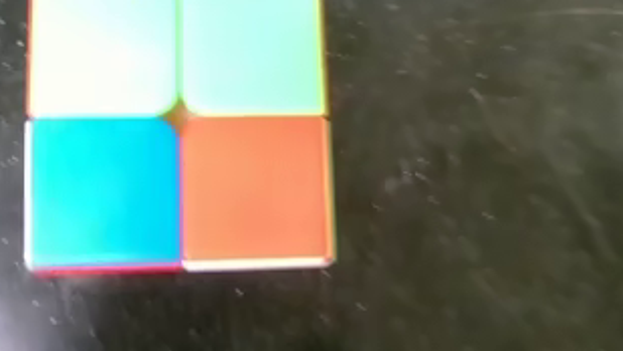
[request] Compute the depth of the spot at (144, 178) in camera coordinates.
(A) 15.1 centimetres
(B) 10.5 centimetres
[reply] B
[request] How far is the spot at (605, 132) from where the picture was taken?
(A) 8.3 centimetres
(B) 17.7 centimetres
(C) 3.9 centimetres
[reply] B
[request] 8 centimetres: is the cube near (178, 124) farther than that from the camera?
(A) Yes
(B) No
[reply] A
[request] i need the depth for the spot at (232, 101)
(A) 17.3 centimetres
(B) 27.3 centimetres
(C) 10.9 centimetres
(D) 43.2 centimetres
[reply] C
